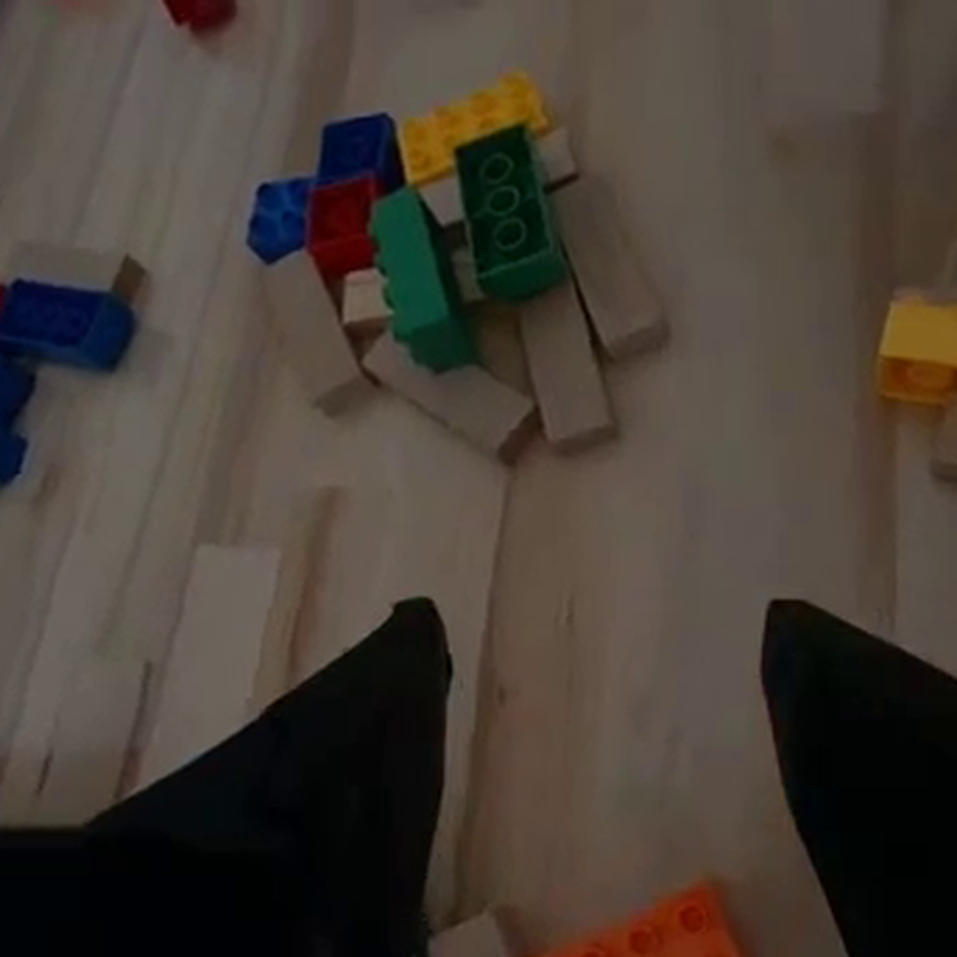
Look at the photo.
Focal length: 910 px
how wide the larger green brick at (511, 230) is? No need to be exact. 32 mm
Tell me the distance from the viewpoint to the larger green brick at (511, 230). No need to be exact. 340 mm
